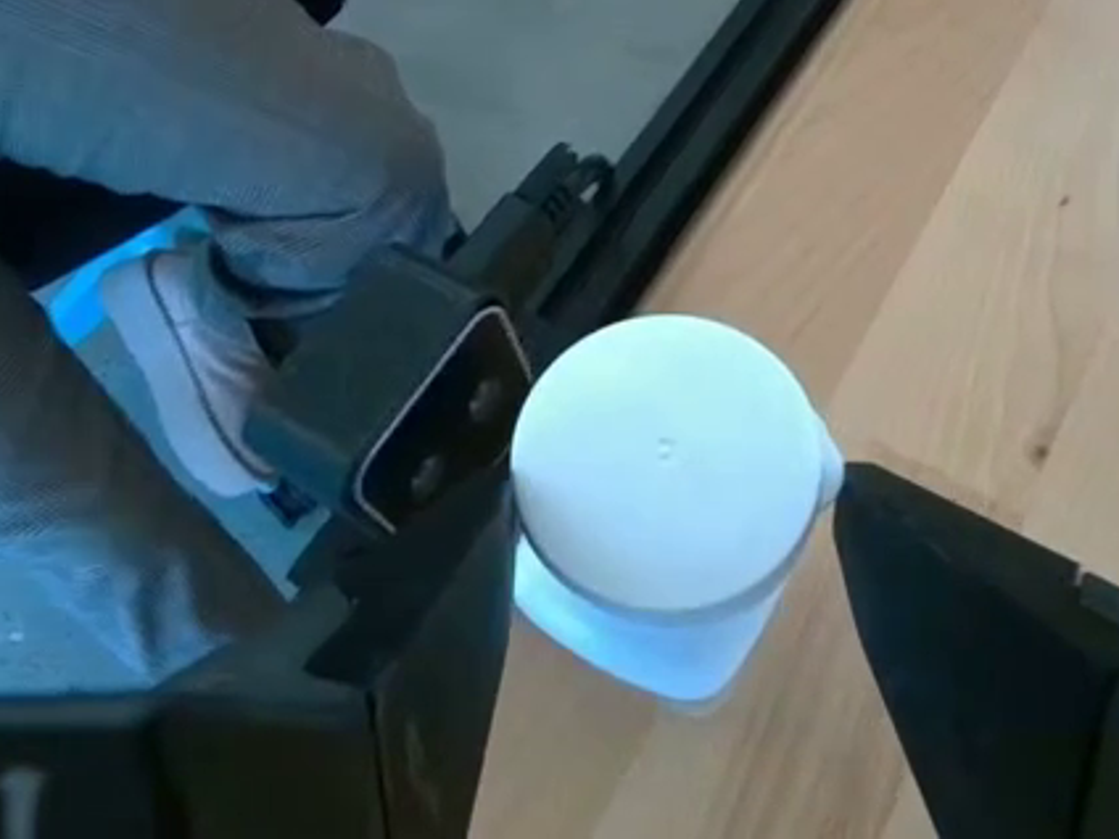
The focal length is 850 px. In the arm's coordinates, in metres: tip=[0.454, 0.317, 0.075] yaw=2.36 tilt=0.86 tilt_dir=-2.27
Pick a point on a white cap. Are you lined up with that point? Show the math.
White cap: at (676, 465)
Spot straight below the gripper: (691, 507)
Error right in the image ≈ -0.001 m
Error up in the image ≈ 0.004 m
Image right, in the arm's axes = (cos(yaw), sin(yaw)) = (cos(2.36), sin(2.36)) = (-0.710, 0.704)
Image up, in the arm's axes = (-sin(yaw), cos(yaw)) = (-0.704, -0.710)
Move = error right × image right + error up × image up = -0.001 × (-0.710, 0.704) + 0.004 × (-0.704, -0.710) = (-0.002, -0.004) m
Target = tip + move = (0.454, 0.317) + (-0.002, -0.004) = (0.452, 0.313) m
Length of the move = √((-0.002)² + (-0.004)²) = 0.004 m
Lined up (within 0.02 m)? 0.004 < 0.02, so yes
